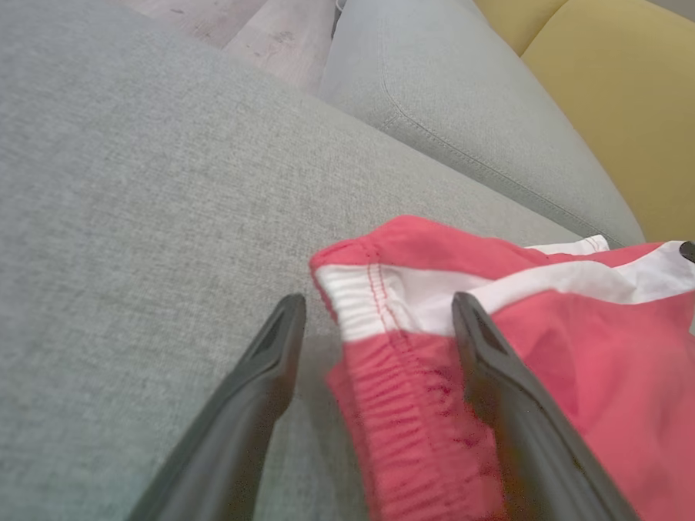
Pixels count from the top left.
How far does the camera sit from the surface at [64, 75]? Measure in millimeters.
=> 153 millimetres
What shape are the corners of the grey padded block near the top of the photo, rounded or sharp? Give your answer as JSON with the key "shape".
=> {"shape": "rounded"}
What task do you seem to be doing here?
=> Picking up or handling fabric
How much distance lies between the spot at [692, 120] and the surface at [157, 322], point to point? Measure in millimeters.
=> 945 millimetres
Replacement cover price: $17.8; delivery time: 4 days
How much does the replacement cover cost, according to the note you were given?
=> The replacement cover costs $17.8.
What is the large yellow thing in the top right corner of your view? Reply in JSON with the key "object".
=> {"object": "sofa cushion or backrest"}
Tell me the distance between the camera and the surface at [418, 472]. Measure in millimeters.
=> 79 millimetres
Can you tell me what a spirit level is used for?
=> A spirit level is used to check whether a surface is perfectly horizontal or vertical.
